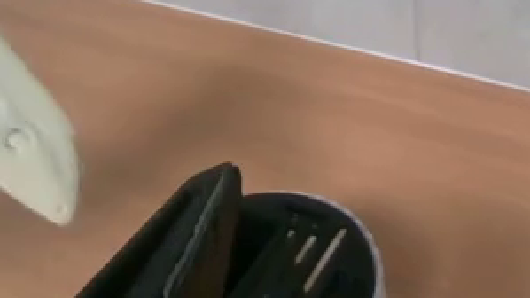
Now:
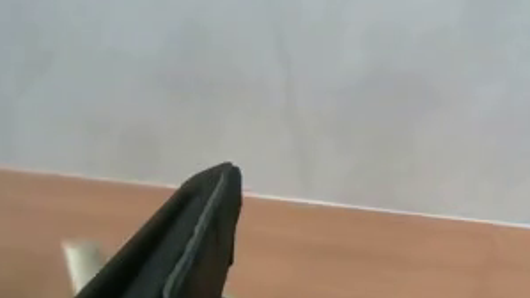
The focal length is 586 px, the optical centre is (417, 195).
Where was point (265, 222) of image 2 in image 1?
[369, 86]
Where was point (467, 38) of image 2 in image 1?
out of view
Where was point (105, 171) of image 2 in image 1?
[188, 1]
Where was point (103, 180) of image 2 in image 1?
[186, 12]
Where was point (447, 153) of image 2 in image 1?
out of view
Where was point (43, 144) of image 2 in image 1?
out of view
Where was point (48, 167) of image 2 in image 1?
out of view
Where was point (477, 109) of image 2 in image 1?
out of view
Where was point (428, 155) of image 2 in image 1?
out of view
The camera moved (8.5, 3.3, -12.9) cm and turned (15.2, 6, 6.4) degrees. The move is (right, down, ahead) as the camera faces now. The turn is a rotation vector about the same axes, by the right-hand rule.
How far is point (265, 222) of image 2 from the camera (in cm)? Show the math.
Same point in image 1: (369, 86)
Lens distortion: small
Corrected for the turn = (369, 86) rotated by (-15.2, -6, -6.4) degrees = (304, 252)
Parallax in x = 304 - 265 = 39 px
Pixels from centre = 304 - 417 = -113 px
Depth = (focal length × move right - pixels from centre × move ahead) / parallax = (586 × 8.5 - (-113) × (-12.9)) / 39 = (4981 - 1457.7) / 39 = 3523.3 / 39 = 90.3 cm
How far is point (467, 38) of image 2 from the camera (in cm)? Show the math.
Same point in image 1: out of view, so can't triangulate
Depth by eye ≈ 74.7 cm
